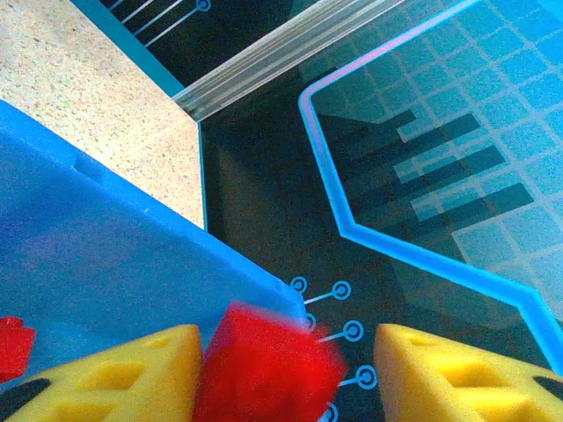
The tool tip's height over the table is 0.158 m.
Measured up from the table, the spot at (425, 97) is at 0.269 m.
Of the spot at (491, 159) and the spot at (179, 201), the spot at (179, 201) is lower.
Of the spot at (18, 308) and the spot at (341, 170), the spot at (341, 170) is higher.
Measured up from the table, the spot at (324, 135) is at 0.157 m.
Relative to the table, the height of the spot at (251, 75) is 0.092 m.
